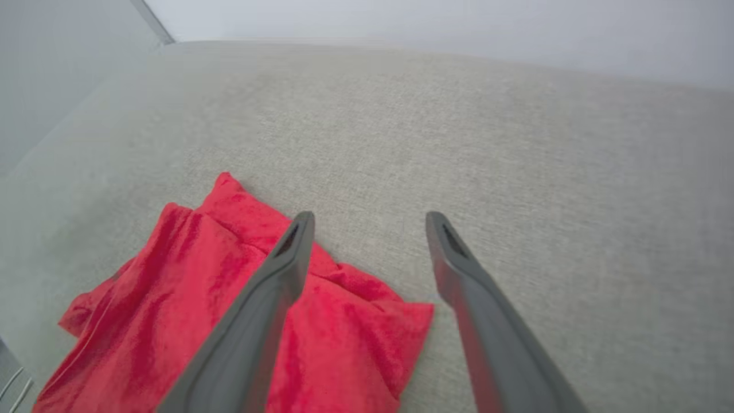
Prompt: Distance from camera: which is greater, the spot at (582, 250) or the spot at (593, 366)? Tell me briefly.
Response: Looks like the spot at (582, 250).

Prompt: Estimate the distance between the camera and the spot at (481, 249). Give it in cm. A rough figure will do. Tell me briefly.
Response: It's 19 cm away.

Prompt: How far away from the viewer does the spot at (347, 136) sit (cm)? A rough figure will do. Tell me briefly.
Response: Close to 28 cm.

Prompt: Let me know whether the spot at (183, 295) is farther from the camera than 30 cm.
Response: No.

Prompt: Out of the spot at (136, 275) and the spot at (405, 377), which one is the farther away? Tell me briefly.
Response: It would be the spot at (136, 275).

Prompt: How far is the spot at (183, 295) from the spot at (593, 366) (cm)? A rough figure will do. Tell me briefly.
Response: About 25 cm apart.

